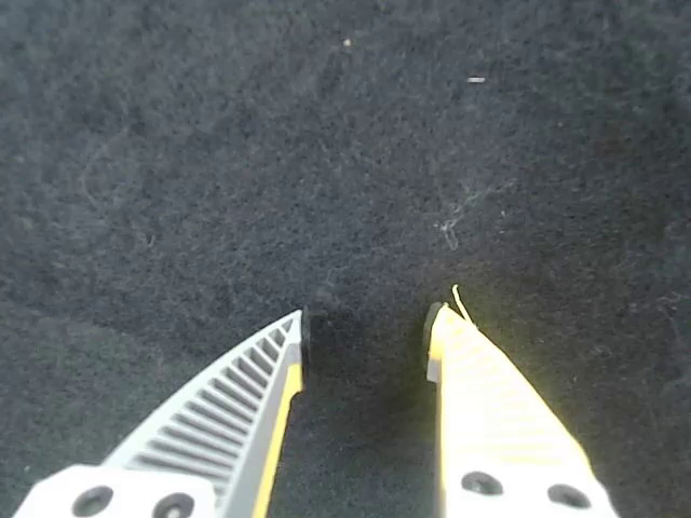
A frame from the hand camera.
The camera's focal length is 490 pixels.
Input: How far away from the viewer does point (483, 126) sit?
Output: I'd estimate 11.7 cm.
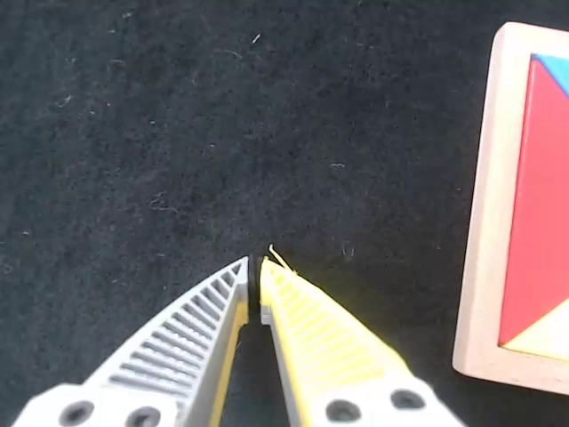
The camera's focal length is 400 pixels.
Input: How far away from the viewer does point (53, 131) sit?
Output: I'd estimate 14.6 cm.
